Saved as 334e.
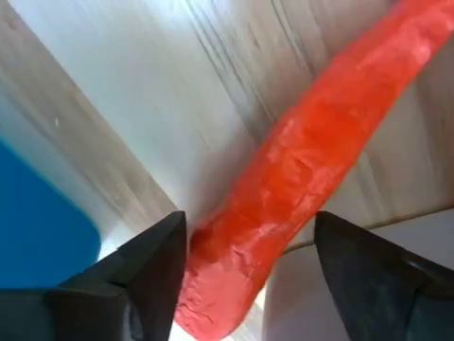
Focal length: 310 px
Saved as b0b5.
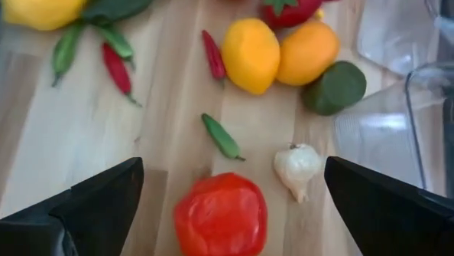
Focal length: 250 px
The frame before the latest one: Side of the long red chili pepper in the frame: right.
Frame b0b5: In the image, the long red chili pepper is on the left.
